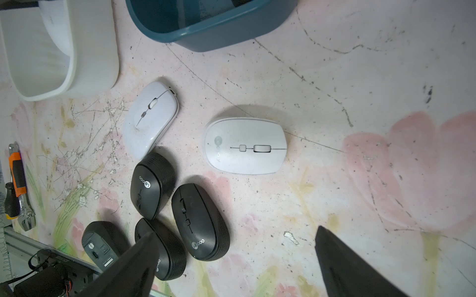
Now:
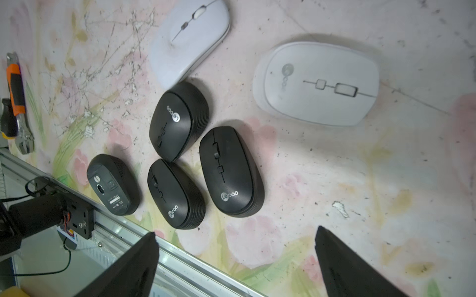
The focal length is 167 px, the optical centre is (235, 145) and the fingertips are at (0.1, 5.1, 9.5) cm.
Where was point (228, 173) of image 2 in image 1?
[194, 224]
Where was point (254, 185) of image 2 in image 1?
[217, 231]
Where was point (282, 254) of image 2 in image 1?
[257, 286]
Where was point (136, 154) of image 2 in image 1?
[124, 215]
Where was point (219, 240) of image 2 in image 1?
[204, 283]
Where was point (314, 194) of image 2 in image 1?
[268, 228]
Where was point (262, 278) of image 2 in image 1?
out of view
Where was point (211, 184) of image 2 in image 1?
[183, 235]
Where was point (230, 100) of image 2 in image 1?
[190, 160]
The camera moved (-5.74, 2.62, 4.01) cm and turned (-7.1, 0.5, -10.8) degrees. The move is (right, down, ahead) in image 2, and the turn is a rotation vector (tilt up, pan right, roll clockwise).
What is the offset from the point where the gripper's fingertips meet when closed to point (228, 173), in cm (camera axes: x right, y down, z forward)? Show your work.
Match in image 1: (194, 224)
Lens distortion: small
Corrected for the turn = (194, 224) rotated by (7.1, -0.5, 10.8) degrees = (183, 192)
Parallax in x = 183 − 228 = -45 px
Pixels from centre = 183 − 235 = -52 px
Depth = (focal length × move right − pixels from centre × move ahead) ÷ parallax = (167 × (-5.74) − (-52) × 4.01) ÷ (-45) = (-958.58 − (-208.52)) ÷ (-45) = -750.06 ÷ (-45) = 16.7 cm
Right of the camera ≈ -0.7 cm
Down from the camera ≈ 2.6 cm
Offset = (right, down, depth) − fingertips = (-0.7, 2.6, 16.7) − (0.1, 5.1, 9.5) = (-0.8, -2.5, 7.2) cm
Would closing now pinch that exact spot? no
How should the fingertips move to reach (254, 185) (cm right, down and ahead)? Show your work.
Match in image 1: (217, 231)
Lens distortion: small
Corrected for the turn = (217, 231) rotated by (7.1, -0.5, 10.8) degrees = (203, 202)
Parallax in x = 203 − 254 = -51 px
Pixels from centre = 203 − 235 = -32 px
Depth = (focal length × move right − pixels from centre × move ahead) ÷ parallax = (167 × (-5.74) − (-32) × 4.01) ÷ (-51) = (-958.58 − (-128.32)) ÷ (-51) = -830.26 ÷ (-51) = 16.3 cm
Right of the camera ≈ 1.9 cm
Down from the camera ≈ 3.7 cm
Offset = (right, down, depth) − fingertips = (1.9, 3.7, 16.3) − (0.1, 5.1, 9.5) = (1.8, -1.4, 6.8) cm
Would closing now pinch that exact spot? no
